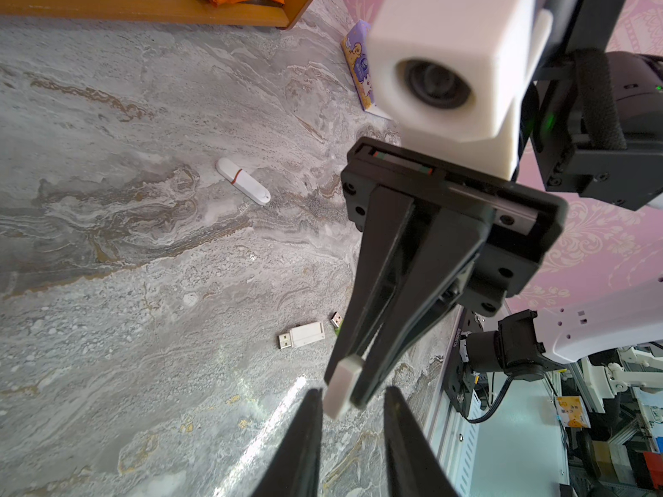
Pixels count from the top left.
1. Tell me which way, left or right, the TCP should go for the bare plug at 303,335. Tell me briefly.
Going by the photo, left.
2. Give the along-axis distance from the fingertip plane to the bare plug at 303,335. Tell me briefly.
About 15.1 centimetres.
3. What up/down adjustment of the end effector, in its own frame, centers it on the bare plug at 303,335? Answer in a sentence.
The gripper should go 12.1 centimetres down.
